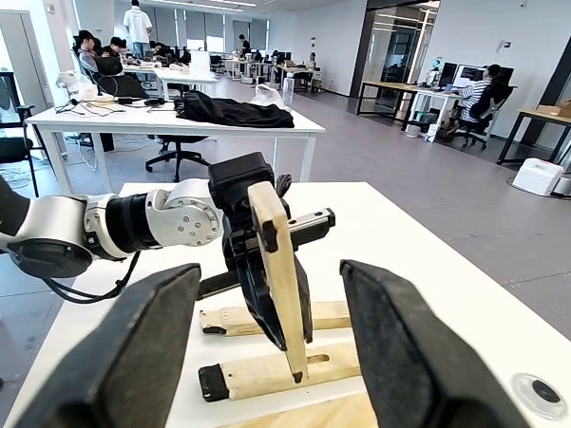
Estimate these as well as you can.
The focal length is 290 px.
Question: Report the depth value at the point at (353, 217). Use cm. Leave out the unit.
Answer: 69.8

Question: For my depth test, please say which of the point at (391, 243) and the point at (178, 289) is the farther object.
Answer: point at (391, 243)

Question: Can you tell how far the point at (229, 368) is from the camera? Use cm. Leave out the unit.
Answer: 30.1

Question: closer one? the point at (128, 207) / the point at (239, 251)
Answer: point at (239, 251)

